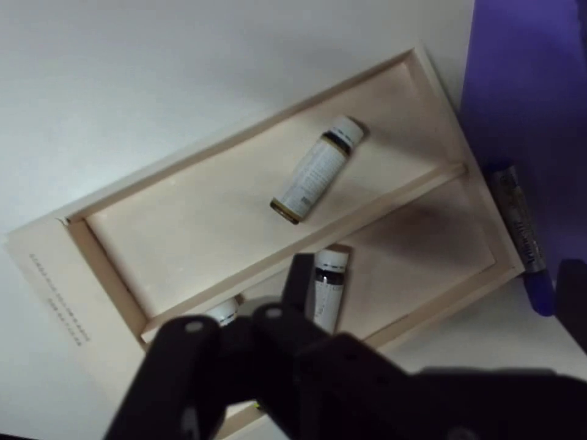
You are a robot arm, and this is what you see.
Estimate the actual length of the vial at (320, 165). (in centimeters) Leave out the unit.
7.9
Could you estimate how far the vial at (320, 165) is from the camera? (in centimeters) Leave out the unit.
29.2
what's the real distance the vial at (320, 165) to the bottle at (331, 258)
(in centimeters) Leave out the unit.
6.7
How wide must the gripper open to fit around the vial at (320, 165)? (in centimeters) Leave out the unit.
2.4
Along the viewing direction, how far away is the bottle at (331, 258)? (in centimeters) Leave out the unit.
31.5
